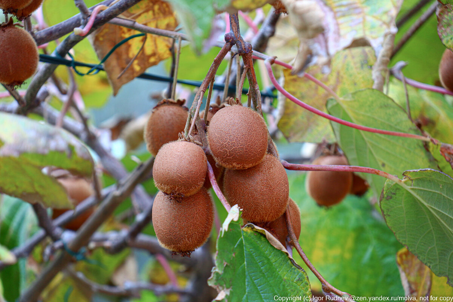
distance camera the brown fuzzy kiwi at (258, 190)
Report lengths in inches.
14.7 in
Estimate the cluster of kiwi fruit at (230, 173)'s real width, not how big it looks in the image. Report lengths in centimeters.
11.3 cm
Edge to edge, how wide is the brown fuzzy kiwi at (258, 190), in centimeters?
4.8 cm
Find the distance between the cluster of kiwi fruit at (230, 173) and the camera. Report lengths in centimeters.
38.6 cm
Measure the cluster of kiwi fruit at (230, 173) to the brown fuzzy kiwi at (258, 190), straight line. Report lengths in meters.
0.026 m
